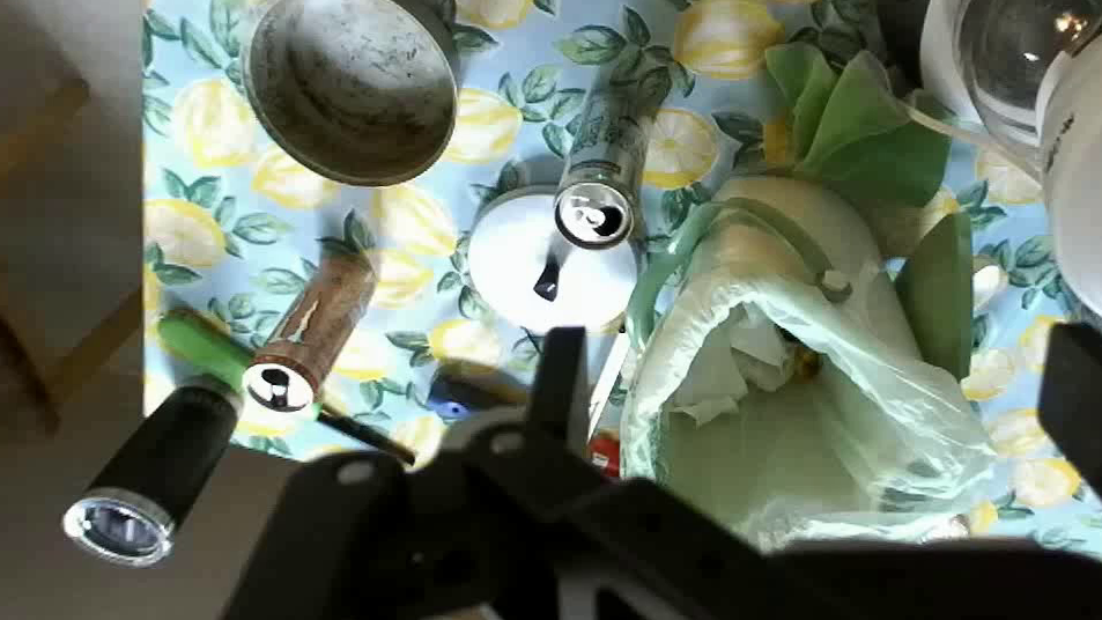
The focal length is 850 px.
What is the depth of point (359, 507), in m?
0.10
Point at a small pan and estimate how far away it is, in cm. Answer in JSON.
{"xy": [353, 83], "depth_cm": 68.2}
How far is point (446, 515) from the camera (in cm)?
11.0
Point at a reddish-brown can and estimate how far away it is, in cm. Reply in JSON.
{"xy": [316, 326], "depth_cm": 69.6}
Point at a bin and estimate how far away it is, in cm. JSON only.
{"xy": [868, 293], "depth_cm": 58.4}
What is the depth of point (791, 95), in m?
0.66
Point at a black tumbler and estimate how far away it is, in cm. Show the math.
Pixel: (153, 477)
Endpoints: (125, 441), (195, 500)
Apparent size = √((195 - 125)² + (500 - 441)²) = 92 px
Actual size ≈ 8.5 cm
Depth = focal length × actual size / apparent size = 850 × 8.5 / 92 = 78.5 cm
